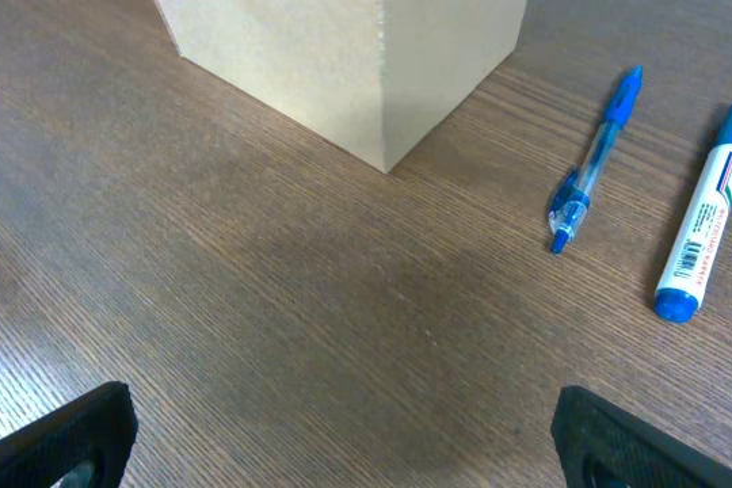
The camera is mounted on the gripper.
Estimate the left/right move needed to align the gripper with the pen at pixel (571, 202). 4.3 inches to the right, approximately.
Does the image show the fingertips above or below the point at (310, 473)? In the image, the fingertips are above the point at (310, 473).
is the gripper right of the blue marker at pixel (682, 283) No.
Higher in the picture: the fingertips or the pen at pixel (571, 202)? The pen at pixel (571, 202) is higher in the picture.
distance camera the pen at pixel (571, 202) Close to 8.4 inches.
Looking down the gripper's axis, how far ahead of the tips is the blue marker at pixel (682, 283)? 3.3 inches more.
